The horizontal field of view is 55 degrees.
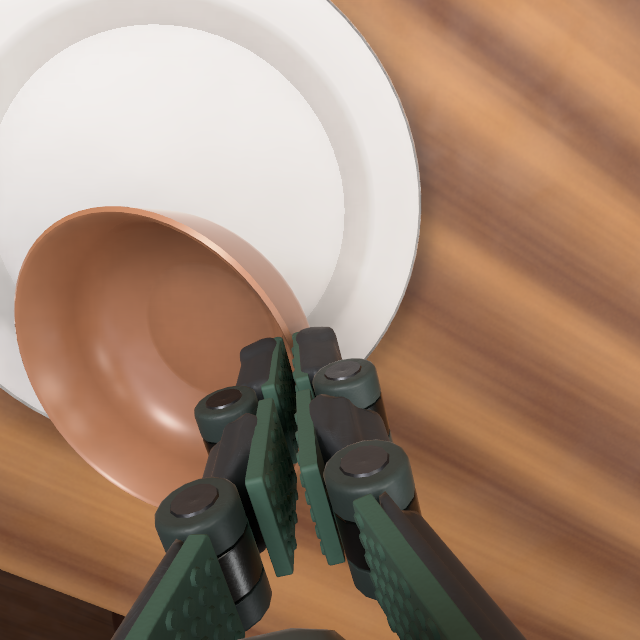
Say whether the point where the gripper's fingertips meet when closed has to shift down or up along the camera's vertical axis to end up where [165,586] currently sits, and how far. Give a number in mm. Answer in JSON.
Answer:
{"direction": "down", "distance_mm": 20}

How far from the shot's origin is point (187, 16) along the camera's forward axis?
0.265 metres

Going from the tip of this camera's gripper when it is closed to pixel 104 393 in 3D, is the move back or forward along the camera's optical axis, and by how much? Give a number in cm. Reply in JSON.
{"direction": "forward", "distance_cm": 8.3}

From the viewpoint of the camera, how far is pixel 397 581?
86mm

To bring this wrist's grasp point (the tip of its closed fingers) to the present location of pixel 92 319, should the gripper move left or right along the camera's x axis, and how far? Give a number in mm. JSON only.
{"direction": "left", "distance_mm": 86}

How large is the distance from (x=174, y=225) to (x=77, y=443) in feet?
0.367

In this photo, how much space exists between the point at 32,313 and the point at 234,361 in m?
0.077

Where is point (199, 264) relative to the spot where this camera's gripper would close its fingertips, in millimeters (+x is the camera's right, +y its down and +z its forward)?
(-39, -43, 60)

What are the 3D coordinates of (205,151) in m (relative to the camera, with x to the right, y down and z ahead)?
(-0.054, -0.079, 0.287)

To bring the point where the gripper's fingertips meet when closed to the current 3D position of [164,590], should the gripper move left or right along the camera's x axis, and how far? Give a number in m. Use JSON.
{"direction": "left", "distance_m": 0.017}

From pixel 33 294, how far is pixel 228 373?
0.078 metres

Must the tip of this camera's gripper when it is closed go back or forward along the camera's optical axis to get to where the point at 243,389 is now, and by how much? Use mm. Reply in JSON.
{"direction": "back", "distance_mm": 19}

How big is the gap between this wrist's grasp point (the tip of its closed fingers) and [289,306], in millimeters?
33

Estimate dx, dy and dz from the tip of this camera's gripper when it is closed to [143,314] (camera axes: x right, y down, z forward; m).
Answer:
(-0.066, -0.024, 0.080)

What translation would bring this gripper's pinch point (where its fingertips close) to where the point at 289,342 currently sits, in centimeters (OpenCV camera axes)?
(-0.2, -1.5, 1.1)

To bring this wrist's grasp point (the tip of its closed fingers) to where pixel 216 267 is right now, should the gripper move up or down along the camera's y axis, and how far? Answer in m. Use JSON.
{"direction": "up", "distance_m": 0.041}

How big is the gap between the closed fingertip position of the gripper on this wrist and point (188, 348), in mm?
93

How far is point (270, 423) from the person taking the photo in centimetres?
13.6

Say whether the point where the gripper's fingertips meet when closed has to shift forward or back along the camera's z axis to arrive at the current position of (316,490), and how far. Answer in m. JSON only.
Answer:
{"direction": "back", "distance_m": 0.054}

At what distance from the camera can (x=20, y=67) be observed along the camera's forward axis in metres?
0.266
